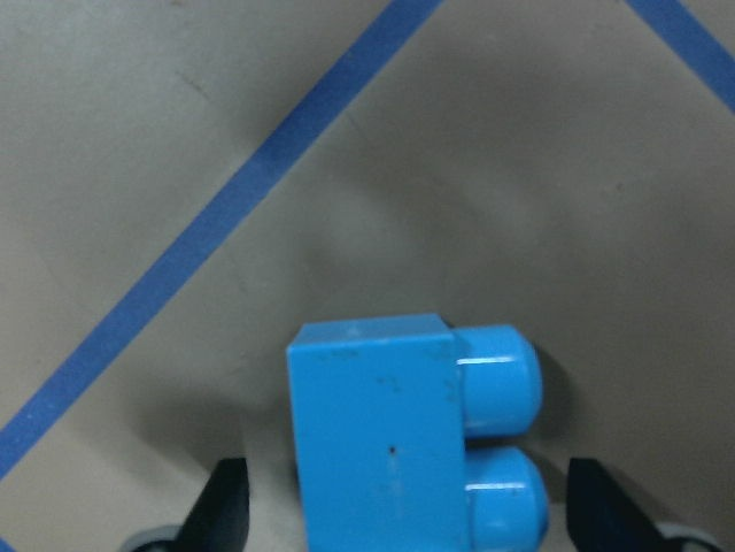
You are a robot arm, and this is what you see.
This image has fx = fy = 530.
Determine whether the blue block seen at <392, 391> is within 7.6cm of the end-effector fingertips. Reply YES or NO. YES.
